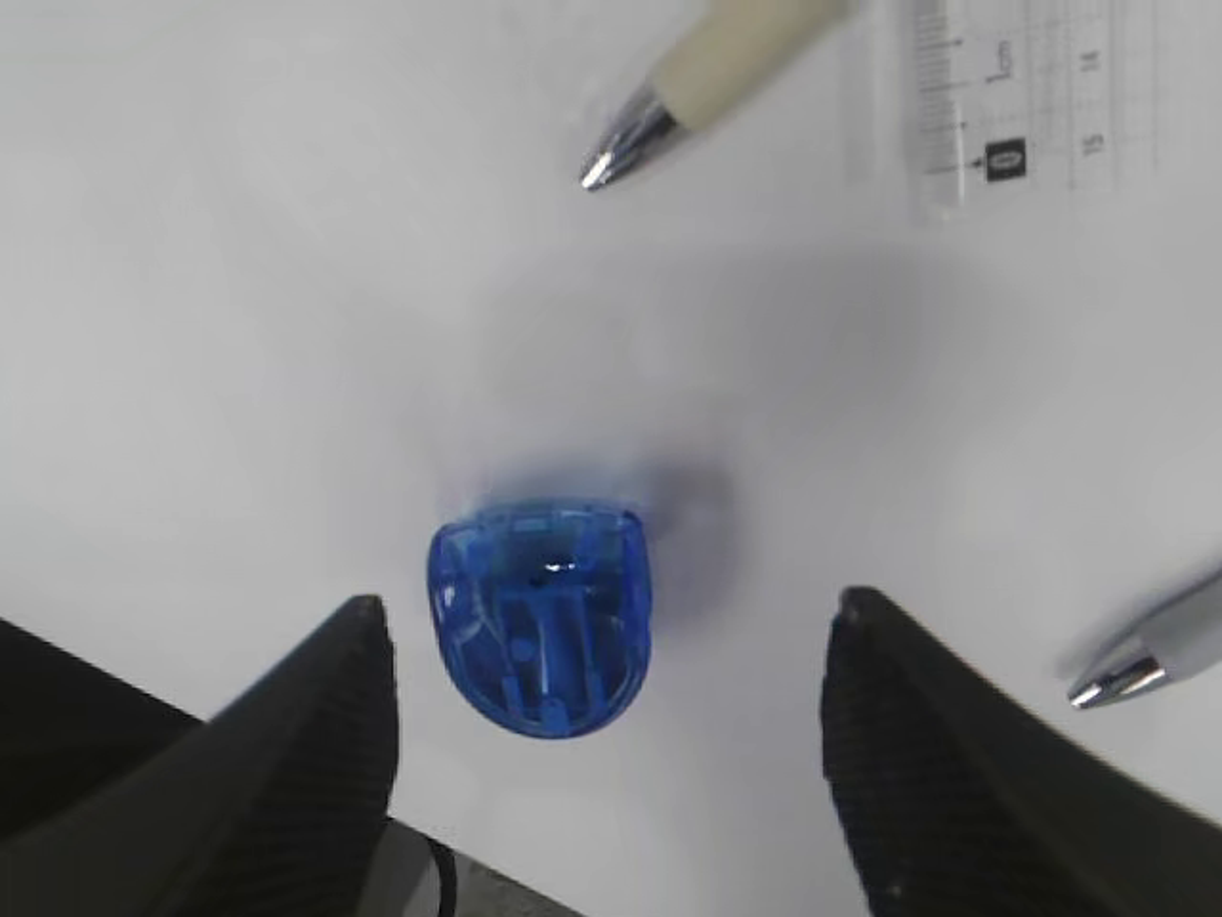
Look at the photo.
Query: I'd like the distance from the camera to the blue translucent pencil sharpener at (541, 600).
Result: 15.8 cm
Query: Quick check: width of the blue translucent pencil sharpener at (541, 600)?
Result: 3.7 cm
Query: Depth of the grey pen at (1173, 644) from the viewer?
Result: 16.2 cm
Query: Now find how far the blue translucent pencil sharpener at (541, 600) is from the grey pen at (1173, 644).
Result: 10.8 cm
